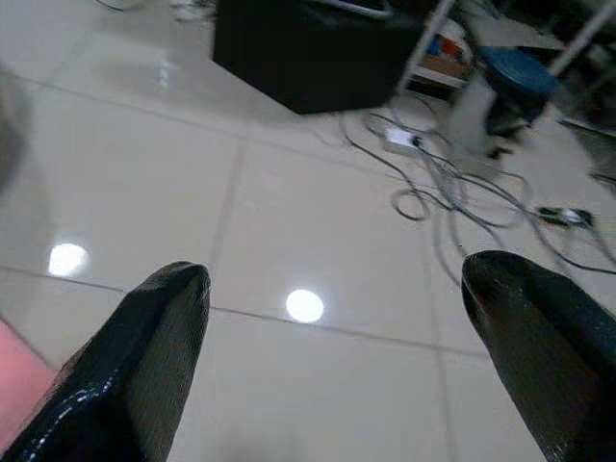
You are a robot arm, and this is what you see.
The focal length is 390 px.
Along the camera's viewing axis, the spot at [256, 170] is 42.7 inches out.
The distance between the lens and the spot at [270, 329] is 32.9 inches.
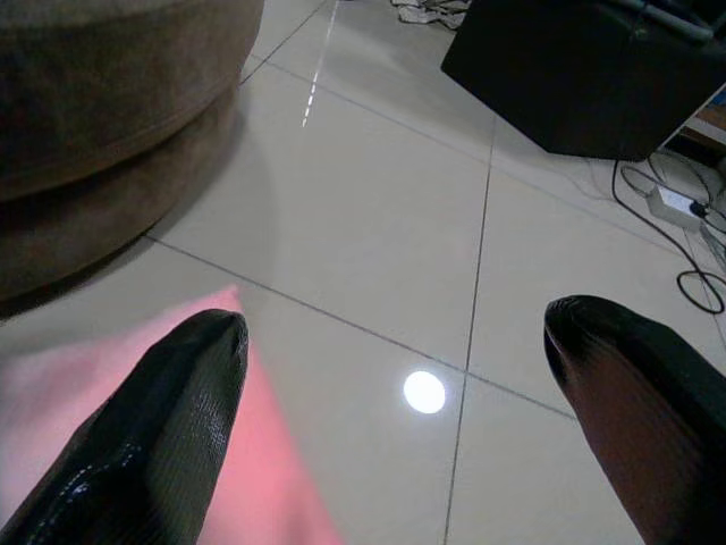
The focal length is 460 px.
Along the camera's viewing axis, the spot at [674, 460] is 2.6 inches out.
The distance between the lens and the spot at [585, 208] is 42.0 inches.
